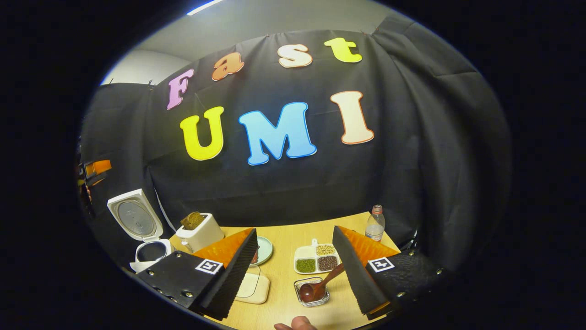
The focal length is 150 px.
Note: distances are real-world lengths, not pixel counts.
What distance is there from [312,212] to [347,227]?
0.207 m

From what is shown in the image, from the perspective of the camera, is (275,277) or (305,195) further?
(305,195)

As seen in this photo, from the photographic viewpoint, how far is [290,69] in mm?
601

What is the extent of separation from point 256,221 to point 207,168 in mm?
430

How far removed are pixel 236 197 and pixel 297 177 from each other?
13.71 inches

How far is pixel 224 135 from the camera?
0.673 meters

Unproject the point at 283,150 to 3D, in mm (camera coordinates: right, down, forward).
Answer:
(-50, -91, 677)

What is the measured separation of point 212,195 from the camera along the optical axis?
73.1 centimetres

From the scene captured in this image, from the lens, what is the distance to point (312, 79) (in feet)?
1.985

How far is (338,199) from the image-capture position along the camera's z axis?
0.700 m

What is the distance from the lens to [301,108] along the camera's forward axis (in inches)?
25.09

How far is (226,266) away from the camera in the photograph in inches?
2.69

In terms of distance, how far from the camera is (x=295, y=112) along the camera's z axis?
25.28 inches

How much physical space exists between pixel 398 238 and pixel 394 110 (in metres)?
0.819

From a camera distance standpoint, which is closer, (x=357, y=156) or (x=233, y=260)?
(x=233, y=260)

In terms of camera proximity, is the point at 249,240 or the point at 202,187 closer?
the point at 249,240

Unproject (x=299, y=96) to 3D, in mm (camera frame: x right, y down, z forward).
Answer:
(25, -383, 627)

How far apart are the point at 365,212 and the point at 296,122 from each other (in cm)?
59.9

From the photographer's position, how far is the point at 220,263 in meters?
0.066

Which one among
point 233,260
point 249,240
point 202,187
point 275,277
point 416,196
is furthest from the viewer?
point 202,187

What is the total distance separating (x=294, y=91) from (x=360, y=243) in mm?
719

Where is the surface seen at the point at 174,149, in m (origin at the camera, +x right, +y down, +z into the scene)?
(-0.697, -0.124, 0.643)

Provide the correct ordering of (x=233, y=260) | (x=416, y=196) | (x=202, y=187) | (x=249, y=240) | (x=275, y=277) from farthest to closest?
(x=202, y=187)
(x=416, y=196)
(x=275, y=277)
(x=249, y=240)
(x=233, y=260)
